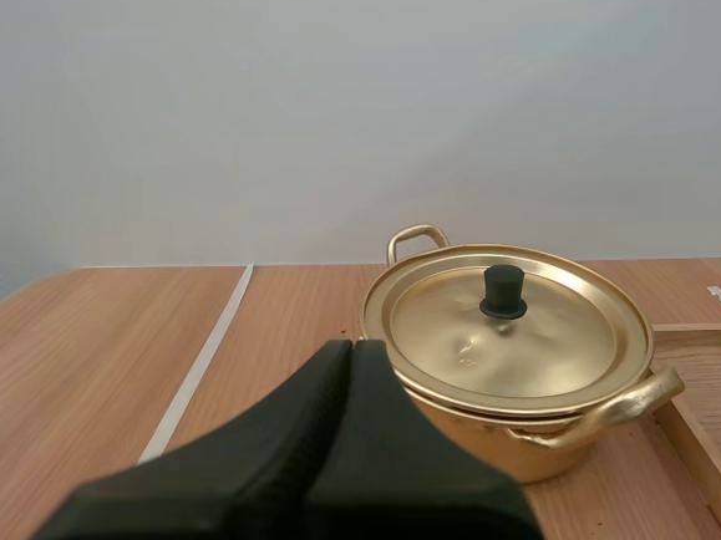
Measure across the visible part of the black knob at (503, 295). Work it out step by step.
Actual size ≈ 3.2 cm
Endpoints: (503, 264), (503, 319)
Apparent size = 319 - 264 = 55 px
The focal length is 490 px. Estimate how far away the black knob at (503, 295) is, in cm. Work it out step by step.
Distance from the camera = focal length × actual size / apparent size = 490 × 3.2 / 55 = 28.5 cm
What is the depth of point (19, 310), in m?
0.43
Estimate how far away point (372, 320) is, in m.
0.29
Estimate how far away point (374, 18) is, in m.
0.40
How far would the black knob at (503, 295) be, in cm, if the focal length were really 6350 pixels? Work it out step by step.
Distance from the camera = focal length × actual size / apparent size = 6350 × 3.2 / 55 = 369.5 cm
